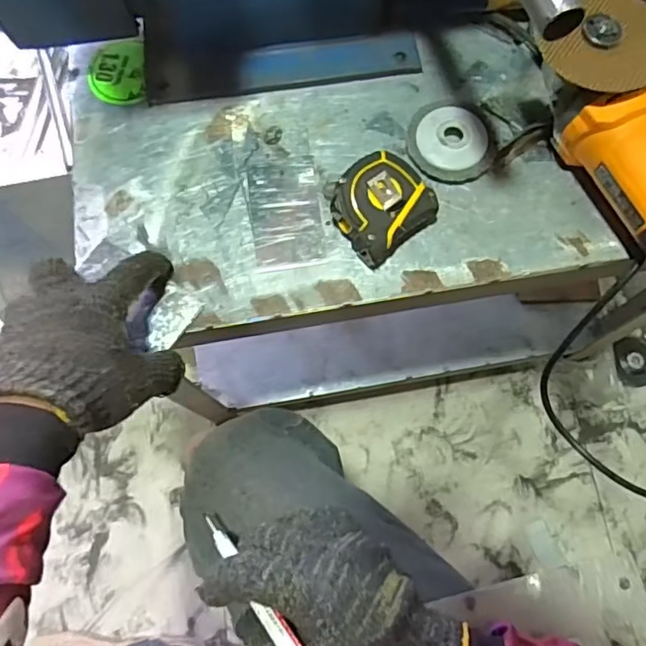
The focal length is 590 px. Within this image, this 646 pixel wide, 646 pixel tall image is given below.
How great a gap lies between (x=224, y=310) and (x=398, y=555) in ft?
0.723

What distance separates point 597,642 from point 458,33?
0.842 meters

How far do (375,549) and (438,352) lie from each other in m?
0.501

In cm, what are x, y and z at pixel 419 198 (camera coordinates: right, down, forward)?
(7.6, -9.7, 44.9)

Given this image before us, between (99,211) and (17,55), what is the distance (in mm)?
916

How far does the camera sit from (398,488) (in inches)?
36.60

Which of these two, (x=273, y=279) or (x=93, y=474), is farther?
(x=93, y=474)

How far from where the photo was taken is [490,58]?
514 mm

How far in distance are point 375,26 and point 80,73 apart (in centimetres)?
26.3

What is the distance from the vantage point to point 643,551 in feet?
2.880

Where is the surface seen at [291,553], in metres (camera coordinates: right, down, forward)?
(-0.018, 0.137, 0.358)

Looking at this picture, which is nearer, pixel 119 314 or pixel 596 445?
pixel 119 314

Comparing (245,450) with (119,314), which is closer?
(119,314)

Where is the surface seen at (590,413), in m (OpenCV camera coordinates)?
(0.441, 0.149, 0.940)

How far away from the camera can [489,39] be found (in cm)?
52.0

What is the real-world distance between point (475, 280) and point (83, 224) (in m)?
0.316

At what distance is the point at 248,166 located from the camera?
49.2 cm

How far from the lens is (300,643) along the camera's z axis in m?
0.338

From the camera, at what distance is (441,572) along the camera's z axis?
427 mm

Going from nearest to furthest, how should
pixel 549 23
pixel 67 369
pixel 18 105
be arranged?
pixel 549 23 < pixel 67 369 < pixel 18 105

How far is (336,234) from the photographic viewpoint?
47.4cm

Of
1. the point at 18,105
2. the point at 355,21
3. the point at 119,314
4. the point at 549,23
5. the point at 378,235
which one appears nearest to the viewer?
the point at 549,23

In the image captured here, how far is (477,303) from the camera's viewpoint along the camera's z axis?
33.47 inches
